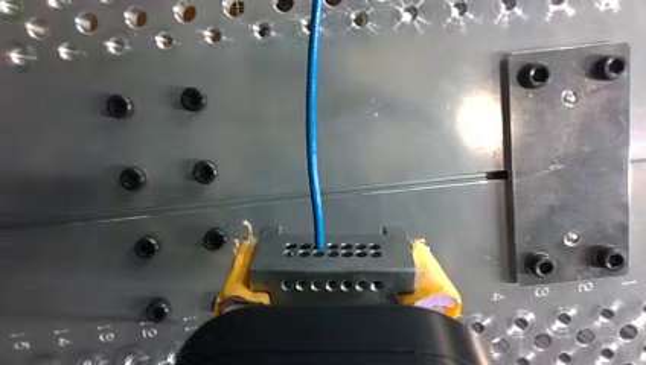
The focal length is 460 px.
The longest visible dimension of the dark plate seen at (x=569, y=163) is 3.9 inches.
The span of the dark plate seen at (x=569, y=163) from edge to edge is 2.0 inches.
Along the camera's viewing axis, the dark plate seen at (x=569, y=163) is 7.7 inches out.
